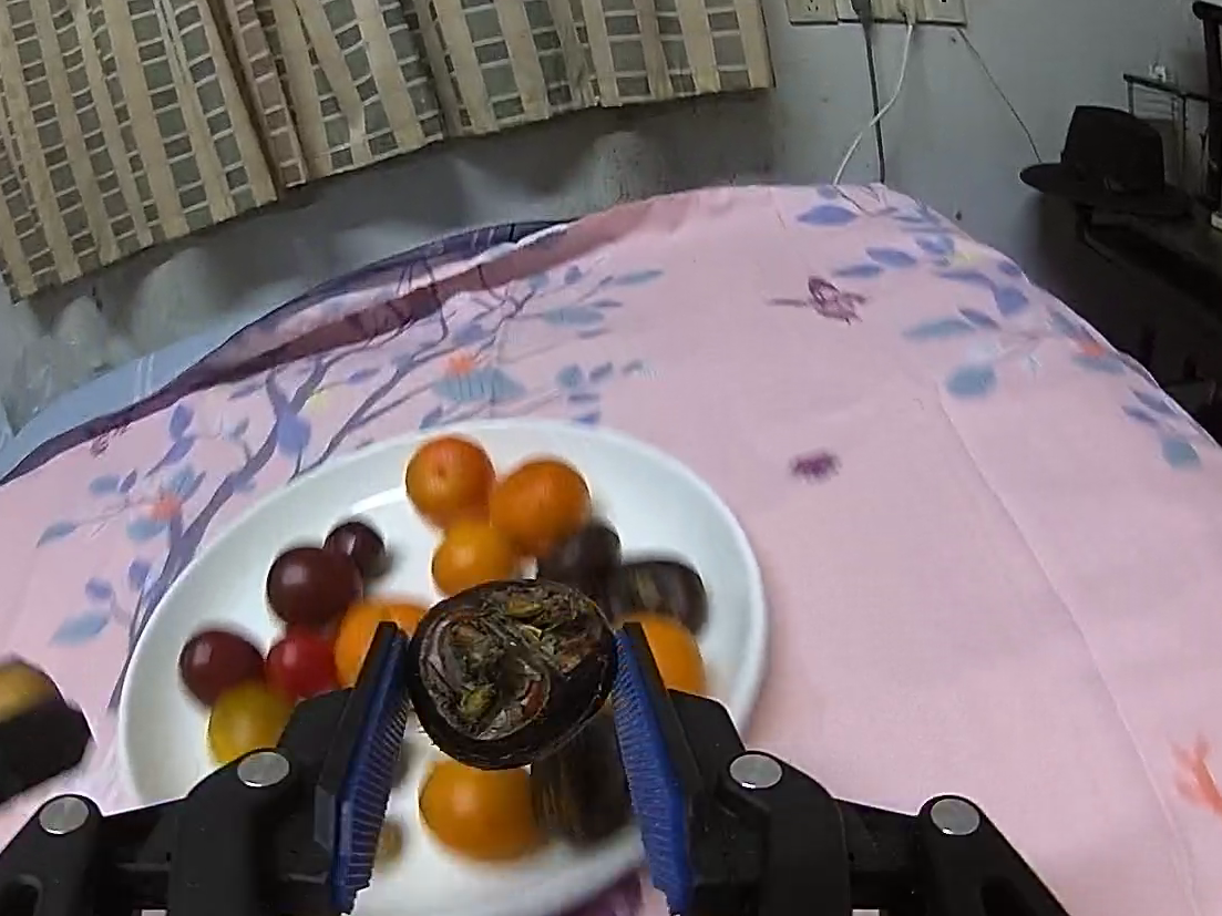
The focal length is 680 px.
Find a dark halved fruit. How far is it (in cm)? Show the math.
Position in the image: (513, 686)
Edges: (416, 712), (612, 629)
Apparent size = √((612 − 416)² + (712 − 629)²) = 213 px
Physical size ≈ 3.7 cm
Depth = focal length × physical size / apparent size = 680 × 3.7 / 213 = 11.8 cm
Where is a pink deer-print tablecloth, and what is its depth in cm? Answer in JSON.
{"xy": [1005, 556], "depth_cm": 22.2}
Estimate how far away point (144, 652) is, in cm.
26.0
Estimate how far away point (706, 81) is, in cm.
82.0
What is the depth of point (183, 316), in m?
1.183
